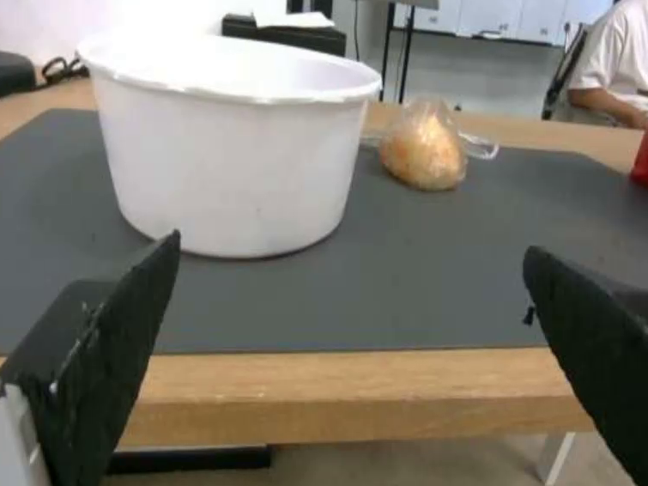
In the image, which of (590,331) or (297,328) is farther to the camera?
(297,328)

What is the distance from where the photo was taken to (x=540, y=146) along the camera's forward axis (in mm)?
697

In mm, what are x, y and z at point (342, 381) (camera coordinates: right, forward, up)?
(11, 241, -61)

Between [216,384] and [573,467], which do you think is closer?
[216,384]

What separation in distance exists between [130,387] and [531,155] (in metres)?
0.666

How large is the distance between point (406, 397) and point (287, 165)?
13.5 centimetres

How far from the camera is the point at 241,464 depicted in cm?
113.4

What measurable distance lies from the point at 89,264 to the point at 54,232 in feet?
0.168

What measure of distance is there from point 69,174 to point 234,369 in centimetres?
25.8

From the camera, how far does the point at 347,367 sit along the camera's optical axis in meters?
0.248

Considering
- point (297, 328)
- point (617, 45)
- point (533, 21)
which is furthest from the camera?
point (533, 21)

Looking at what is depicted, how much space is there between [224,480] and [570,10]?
3.088 m

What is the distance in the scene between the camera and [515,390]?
25.5cm

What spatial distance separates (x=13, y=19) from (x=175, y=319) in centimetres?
72.2

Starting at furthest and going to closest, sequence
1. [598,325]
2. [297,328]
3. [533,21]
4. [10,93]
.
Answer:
1. [533,21]
2. [10,93]
3. [297,328]
4. [598,325]

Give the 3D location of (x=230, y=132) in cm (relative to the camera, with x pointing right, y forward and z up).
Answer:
(-5.7, 25.3, 5.1)

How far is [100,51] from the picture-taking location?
32.5 cm

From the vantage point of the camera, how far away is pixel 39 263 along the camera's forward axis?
0.275 m

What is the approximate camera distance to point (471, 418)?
0.256 m

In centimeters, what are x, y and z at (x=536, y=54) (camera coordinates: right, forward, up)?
(155.1, 302.6, 102.7)

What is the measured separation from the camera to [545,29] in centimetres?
283.4

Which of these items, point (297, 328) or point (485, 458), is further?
point (485, 458)

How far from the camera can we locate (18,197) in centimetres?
33.8
